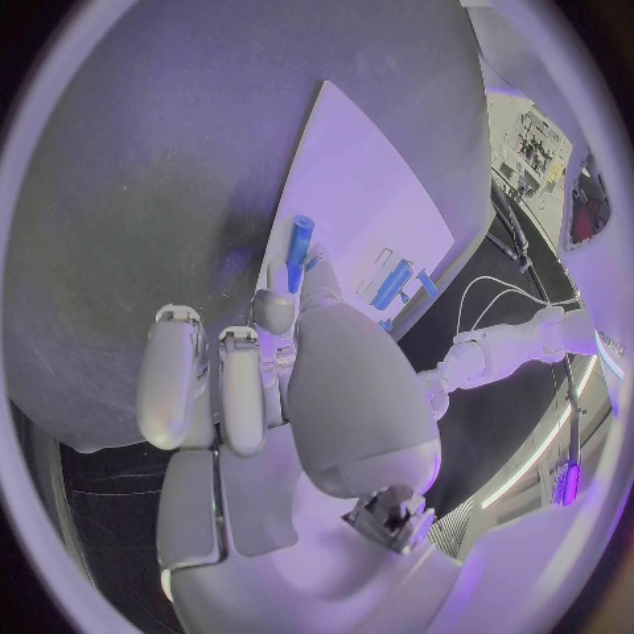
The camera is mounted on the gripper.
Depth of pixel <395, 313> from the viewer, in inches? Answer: 15.2 inches
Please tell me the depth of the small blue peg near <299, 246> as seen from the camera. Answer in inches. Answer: 4.6 inches
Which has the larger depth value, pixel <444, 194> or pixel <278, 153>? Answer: Pixel <444, 194>
